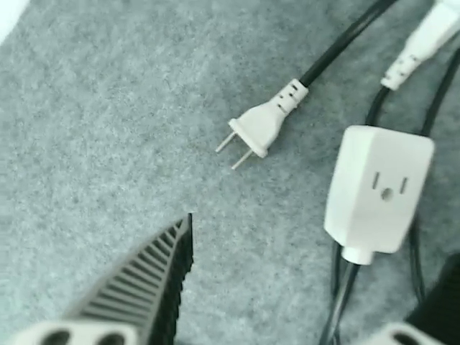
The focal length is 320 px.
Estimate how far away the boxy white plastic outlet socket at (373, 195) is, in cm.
13.0
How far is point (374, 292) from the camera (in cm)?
15.4
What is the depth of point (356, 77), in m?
0.155
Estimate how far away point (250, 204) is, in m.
0.174
